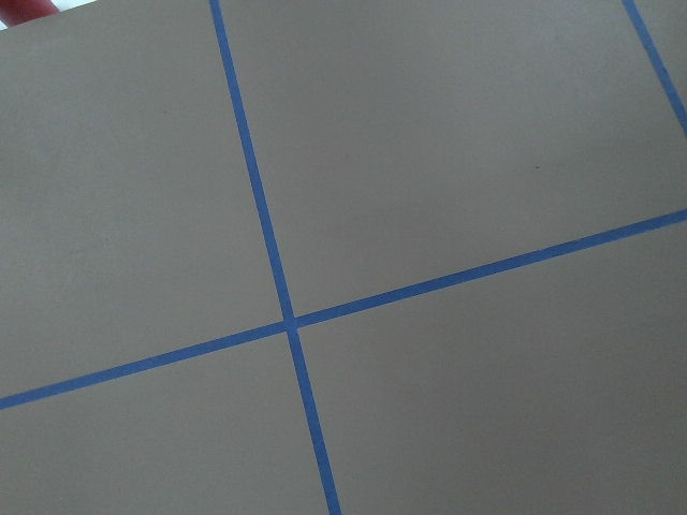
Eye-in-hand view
the spot at (33, 204) camera depth - 50 centimeters
the spot at (318, 111) z distance from camera - 49 centimeters
the spot at (152, 308) distance from viewpoint - 47 centimeters
the spot at (102, 352) z distance from camera - 46 centimeters
